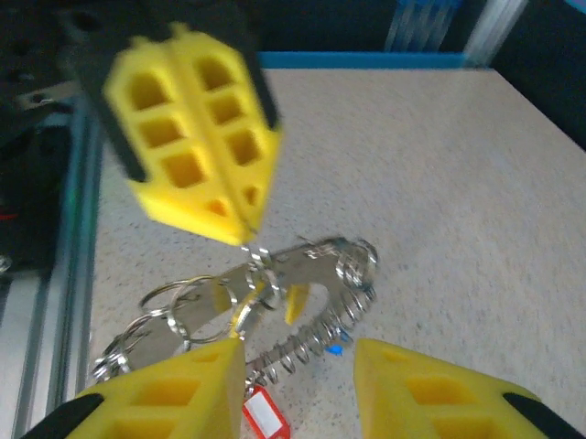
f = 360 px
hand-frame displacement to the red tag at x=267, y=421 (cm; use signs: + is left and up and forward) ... (2.2, -17.7, 10.4)
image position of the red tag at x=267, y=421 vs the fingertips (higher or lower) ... lower
